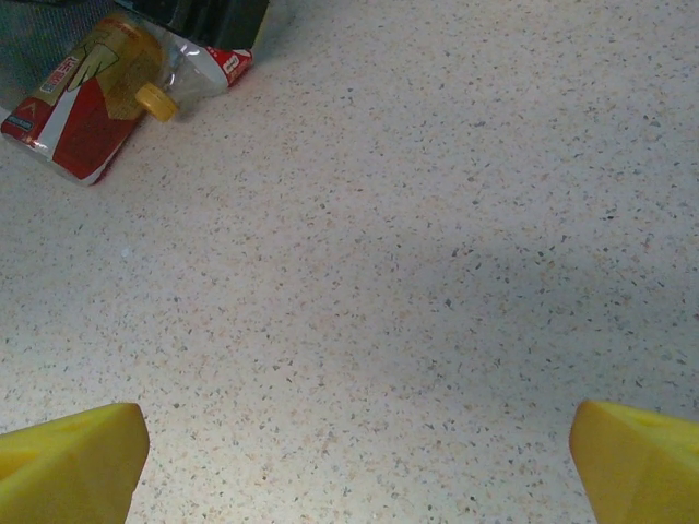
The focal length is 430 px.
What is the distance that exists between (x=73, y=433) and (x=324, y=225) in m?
0.23

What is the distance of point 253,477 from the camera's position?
23.8 centimetres

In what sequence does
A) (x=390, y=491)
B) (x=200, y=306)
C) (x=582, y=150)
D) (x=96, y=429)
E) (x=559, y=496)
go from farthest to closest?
(x=200, y=306) > (x=582, y=150) > (x=390, y=491) > (x=559, y=496) > (x=96, y=429)

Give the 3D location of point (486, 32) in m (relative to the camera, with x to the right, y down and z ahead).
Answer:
(0.102, -0.177, 0.320)

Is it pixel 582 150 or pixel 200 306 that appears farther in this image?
pixel 200 306

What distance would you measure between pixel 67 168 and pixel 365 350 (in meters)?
0.29

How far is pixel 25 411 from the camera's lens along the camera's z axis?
0.30 meters

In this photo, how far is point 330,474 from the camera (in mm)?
227

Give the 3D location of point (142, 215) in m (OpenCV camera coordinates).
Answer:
(-0.170, -0.041, 0.347)

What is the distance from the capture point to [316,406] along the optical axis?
0.24m

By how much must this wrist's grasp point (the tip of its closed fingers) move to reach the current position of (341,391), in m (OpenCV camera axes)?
(-0.007, 0.037, 0.150)

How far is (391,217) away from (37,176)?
36.1cm

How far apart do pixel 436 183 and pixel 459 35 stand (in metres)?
0.14

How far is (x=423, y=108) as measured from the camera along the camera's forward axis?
1.010 ft

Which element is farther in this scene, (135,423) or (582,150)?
(582,150)

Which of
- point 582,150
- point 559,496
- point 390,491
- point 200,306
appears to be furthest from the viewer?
point 200,306

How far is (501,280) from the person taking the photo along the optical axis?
24.2 centimetres

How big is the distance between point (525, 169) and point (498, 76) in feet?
0.27

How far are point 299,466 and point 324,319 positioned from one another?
0.276ft

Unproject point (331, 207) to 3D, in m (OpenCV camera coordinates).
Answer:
(-0.014, -0.040, 0.296)

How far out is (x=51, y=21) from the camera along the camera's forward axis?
361 millimetres

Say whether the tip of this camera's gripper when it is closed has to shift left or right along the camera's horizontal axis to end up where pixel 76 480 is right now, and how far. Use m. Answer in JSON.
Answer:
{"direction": "left", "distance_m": 0.048}

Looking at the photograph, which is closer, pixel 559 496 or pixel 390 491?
pixel 559 496

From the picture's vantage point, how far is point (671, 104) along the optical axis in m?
0.26

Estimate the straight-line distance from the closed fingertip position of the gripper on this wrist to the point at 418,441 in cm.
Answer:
14.4

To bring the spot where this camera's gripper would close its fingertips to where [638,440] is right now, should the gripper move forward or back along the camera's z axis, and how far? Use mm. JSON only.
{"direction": "back", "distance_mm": 20}

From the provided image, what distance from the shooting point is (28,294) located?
34.9 centimetres
